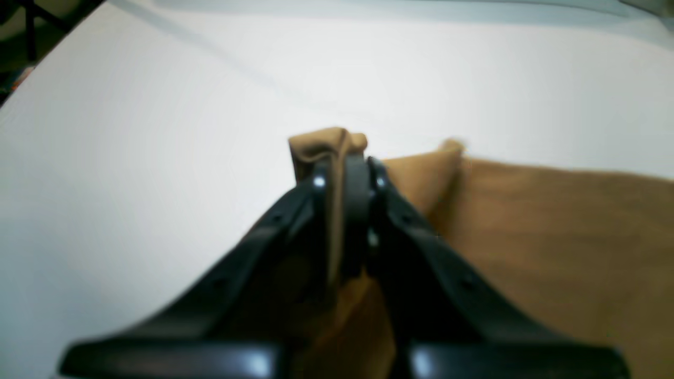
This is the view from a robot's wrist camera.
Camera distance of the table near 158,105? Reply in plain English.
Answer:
Along the camera's viewing axis, the table near 158,105 is 10.9 inches out.
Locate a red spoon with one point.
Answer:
I can't see the red spoon here.
